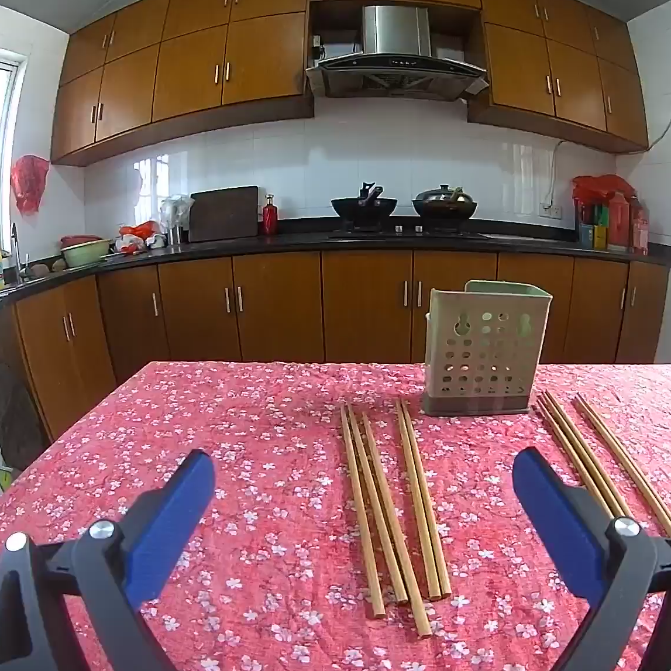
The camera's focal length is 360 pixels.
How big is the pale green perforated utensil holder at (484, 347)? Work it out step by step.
True size ≈ 15.7 cm
Opposite edges: (484, 415), (491, 281)
Apparent size = √((491 − 484)² + (415 − 281)²) = 134 px
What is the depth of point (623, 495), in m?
0.25
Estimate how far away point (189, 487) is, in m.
0.09
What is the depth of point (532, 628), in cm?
15.1
